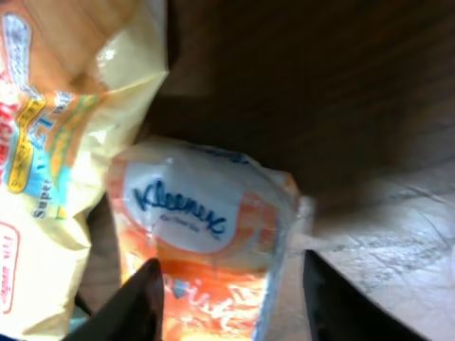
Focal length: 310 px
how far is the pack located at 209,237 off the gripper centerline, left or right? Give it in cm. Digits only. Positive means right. -0.4
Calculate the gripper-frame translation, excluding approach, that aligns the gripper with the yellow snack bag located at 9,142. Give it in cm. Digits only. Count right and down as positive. (-6.7, -3.9)
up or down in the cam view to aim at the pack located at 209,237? up
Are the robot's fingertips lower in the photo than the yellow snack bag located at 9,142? yes
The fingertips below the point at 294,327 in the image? no
